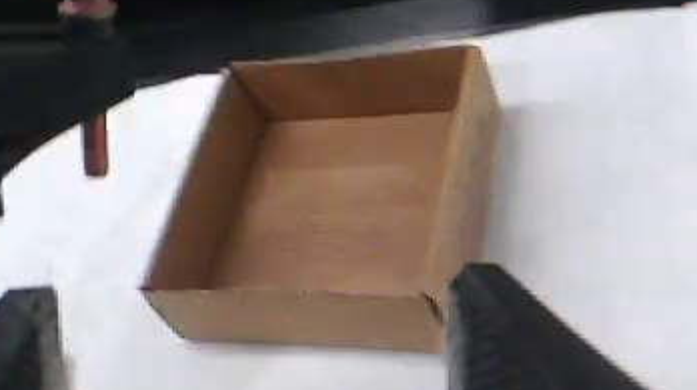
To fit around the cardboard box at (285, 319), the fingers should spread 17 centimetres.
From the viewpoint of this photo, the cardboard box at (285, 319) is 48 centimetres away.
